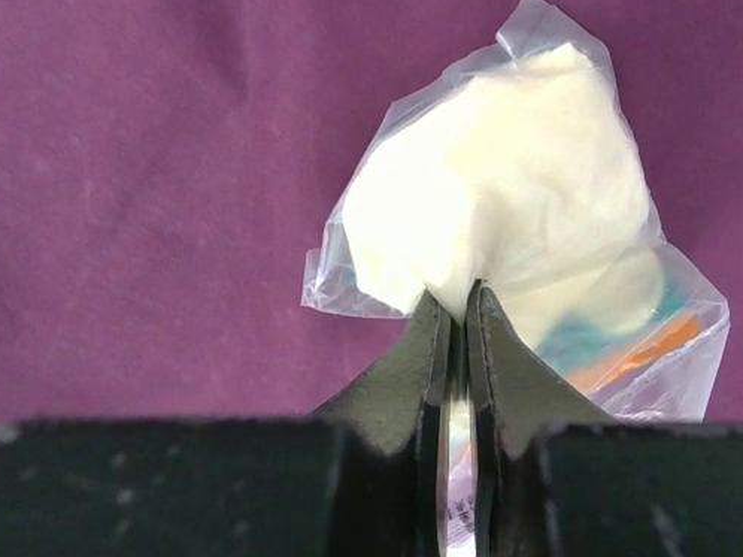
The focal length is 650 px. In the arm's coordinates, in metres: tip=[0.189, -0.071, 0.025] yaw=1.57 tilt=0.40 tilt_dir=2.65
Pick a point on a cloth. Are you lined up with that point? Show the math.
Cloth: pixel (138, 38)
Spot straight below the gripper: (446, 257)
Offset right in the picture ~ -0.060 m
Offset up in the picture ~ 0.059 m
Picture right, in the arm's axes = (cos(yaw), sin(yaw)) = (cos(1.57), sin(1.57)) = (0.001, 1.000)
Picture up, in the arm's axes = (-sin(yaw), cos(yaw)) = (-1.000, 0.001)
Move = offset right * picture right + offset up * picture up = -0.060 * (0.001, 1.000) + 0.059 * (-1.000, 0.001) = (-0.059, -0.060) m
Goal = tip + move = (0.189, -0.071) + (-0.059, -0.060) = (0.130, -0.131) m
Distance to move = sqrt((-0.059)**2 + (-0.060)**2) = 0.084 m
Lined up (within 0.02 m)? 0.084 >= 0.02, so no
